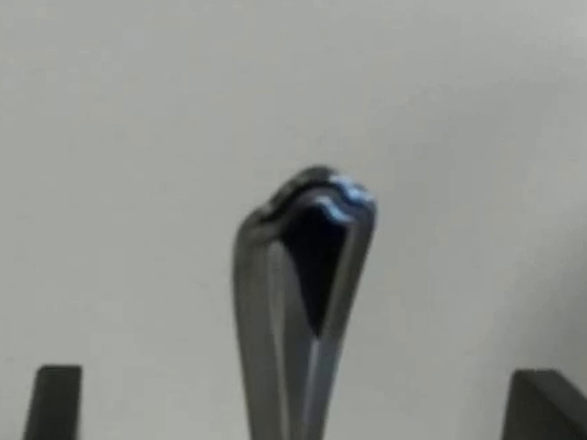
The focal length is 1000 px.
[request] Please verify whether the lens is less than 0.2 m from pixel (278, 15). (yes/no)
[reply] no
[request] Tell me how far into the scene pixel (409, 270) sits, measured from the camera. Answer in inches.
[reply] 10.3 in
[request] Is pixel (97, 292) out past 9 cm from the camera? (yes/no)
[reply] yes
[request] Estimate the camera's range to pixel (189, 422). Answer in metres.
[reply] 0.238 m
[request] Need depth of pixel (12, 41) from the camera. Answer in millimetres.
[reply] 223 mm
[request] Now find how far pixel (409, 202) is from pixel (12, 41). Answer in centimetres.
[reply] 10.6 cm
